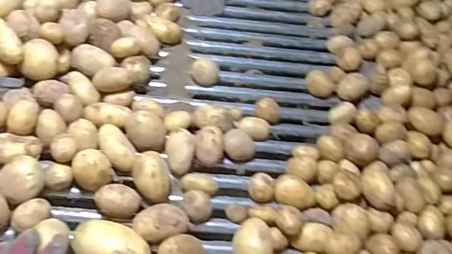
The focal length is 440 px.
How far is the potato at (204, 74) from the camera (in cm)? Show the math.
Opposite edges: (188, 71), (219, 71)
True size: about 4.9 cm
Size in the image = 219 - 188 = 31 px
Distance from the camera = focal length * true size / size in the image = 440 * 4.9 / 31 = 69.5 cm
